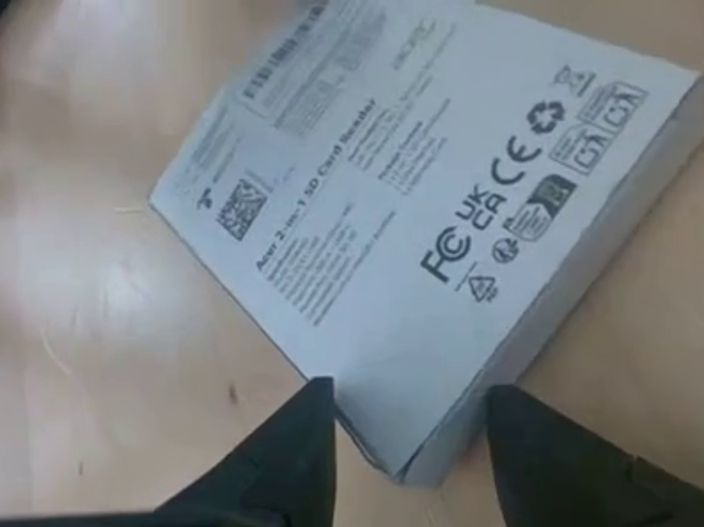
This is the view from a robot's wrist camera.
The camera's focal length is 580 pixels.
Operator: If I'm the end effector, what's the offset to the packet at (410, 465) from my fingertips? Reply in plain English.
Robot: 0.5 centimetres to the left, 0.4 centimetres down and 1.0 centimetres back, gripper frame.
